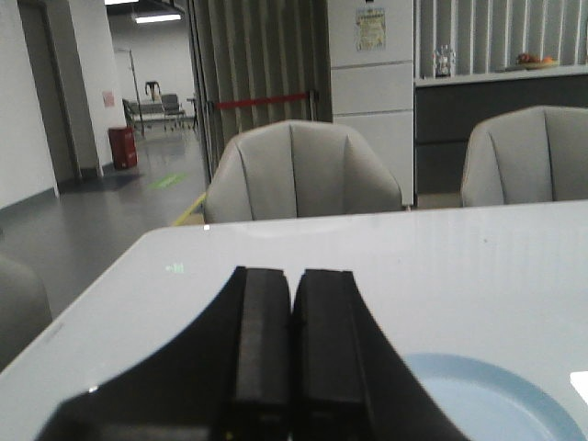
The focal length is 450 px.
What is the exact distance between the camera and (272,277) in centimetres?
11.0

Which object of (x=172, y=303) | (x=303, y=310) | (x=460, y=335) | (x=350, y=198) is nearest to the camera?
(x=303, y=310)

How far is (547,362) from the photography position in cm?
42.8

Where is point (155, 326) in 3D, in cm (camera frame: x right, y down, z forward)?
(-17.0, 15.5, 55.5)

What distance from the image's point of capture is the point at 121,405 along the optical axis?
63mm

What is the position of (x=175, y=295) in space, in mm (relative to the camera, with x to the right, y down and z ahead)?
(-166, 133, 631)

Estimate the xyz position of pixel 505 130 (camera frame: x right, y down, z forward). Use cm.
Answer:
(48.6, -15.9, 104.6)

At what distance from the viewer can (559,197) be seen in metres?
1.04

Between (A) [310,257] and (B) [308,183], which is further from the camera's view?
(B) [308,183]

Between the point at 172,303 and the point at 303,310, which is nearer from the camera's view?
the point at 303,310

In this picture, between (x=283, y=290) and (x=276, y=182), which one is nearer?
(x=283, y=290)

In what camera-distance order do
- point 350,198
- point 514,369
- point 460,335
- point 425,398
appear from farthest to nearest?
point 350,198
point 460,335
point 514,369
point 425,398

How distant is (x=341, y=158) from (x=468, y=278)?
59.0cm

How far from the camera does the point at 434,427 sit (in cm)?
6.6

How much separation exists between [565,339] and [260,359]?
1.591 ft

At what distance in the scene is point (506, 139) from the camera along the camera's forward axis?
1.04 m

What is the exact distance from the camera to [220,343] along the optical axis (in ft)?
0.27

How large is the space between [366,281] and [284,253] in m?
0.17

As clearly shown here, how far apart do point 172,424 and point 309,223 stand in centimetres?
82.5

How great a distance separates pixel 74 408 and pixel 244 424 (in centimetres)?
2.5

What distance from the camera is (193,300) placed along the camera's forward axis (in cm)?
61.1

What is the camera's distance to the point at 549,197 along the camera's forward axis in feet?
3.44

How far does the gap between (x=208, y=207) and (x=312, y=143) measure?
1.041 feet
